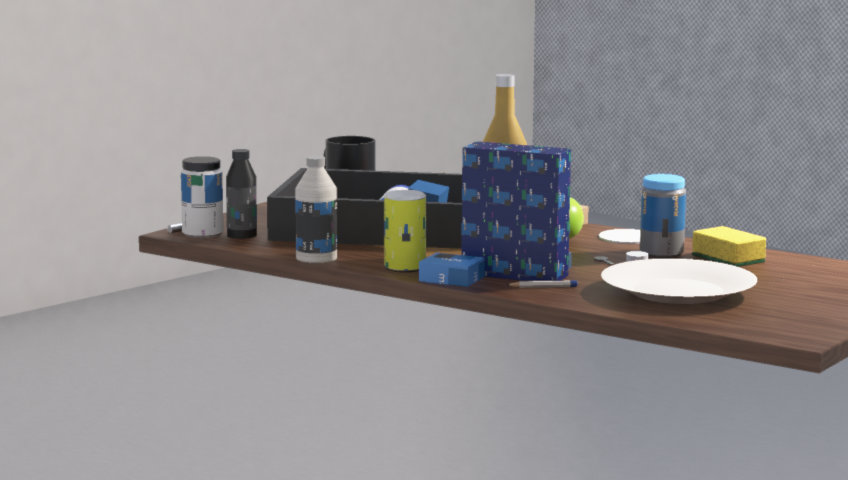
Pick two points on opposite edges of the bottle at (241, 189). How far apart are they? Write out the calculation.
Real span: about 15.1 cm
Edges: (241, 149), (241, 238)
Span in the image = 238 - 149 = 89 px
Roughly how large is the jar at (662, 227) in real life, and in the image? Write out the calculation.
Real span: about 13.5 cm
Edges: (661, 257), (664, 174)
Span in the image = sqrt((664 - 661)^2 + (257 - 174)^2) = 83 px
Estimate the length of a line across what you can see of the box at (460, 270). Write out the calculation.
Real span: about 10.4 cm
Edges: (419, 266), (484, 273)
Span in the image = sqrt((484 - 419)^2 + (273 - 266)^2) = 65 px
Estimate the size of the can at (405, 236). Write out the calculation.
Real span: about 13.0 cm
Edges: (405, 190), (405, 272)
Span in the image = 272 - 190 = 82 px
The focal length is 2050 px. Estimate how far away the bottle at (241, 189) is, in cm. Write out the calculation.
Distance from the camera = focal length * real span / span in the image = 2050 * 15.1 / 89 = 347.8 cm
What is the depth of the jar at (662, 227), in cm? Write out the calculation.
Distance from the camera = focal length * real span / span in the image = 2050 * 13.5 / 83 = 333.4 cm
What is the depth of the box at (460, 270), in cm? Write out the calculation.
Distance from the camera = focal length * real span / span in the image = 2050 * 10.4 / 65 = 328.0 cm
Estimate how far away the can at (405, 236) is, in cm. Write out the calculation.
Distance from the camera = focal length * real span / span in the image = 2050 * 13.0 / 82 = 325.0 cm
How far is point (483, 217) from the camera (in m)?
3.198
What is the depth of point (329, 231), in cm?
330.4
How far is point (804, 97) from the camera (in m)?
6.823
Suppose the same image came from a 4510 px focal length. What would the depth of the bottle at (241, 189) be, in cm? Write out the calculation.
Distance from the camera = focal length * real span / span in the image = 4510 * 15.1 / 89 = 765.2 cm
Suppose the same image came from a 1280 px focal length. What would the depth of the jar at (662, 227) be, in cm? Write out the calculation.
Distance from the camera = focal length * real span / span in the image = 1280 * 13.5 / 83 = 208.2 cm
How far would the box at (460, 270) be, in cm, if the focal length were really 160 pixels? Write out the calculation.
Distance from the camera = focal length * real span / span in the image = 160 * 10.4 / 65 = 25.6 cm
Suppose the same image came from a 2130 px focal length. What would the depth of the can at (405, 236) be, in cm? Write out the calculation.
Distance from the camera = focal length * real span / span in the image = 2130 * 13.0 / 82 = 337.7 cm
